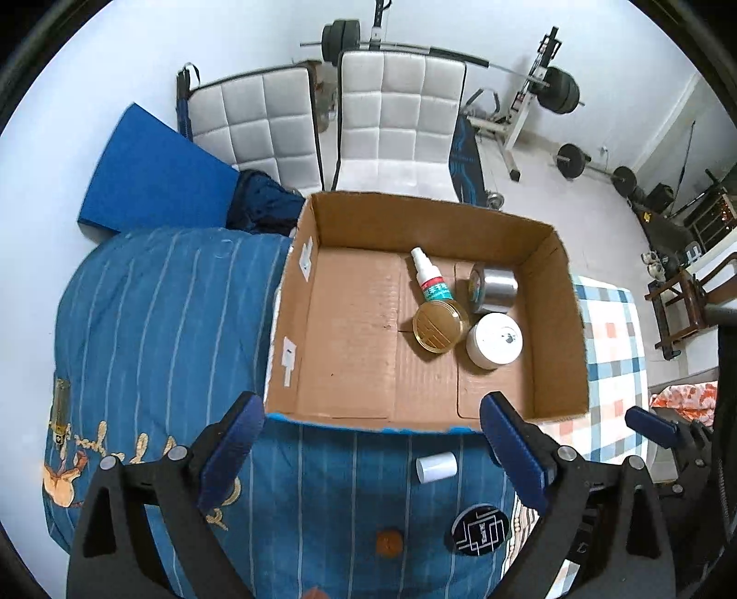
<question>Compared with the spot at 144,389, is the spot at 563,171 farther from the camera? Write 1 for yes and 0 for no.</question>
<answer>1</answer>
<question>Which sits in front relative to the camera, the spot at 197,322 or the spot at 513,416?</question>
<answer>Should be the spot at 513,416.</answer>
<question>i need the depth for the spot at 251,118
I need it in centimetres.</question>
<answer>It's 59.3 cm away.</answer>
<question>Depth-wise, which is further back, the spot at 563,117 or the spot at 358,376?</question>
<answer>The spot at 563,117 is the more distant one.</answer>
<question>What's the length of the vector from the spot at 197,322 to the spot at 563,171 in centimetres?</question>
<answer>The distance is about 237.5 cm.</answer>
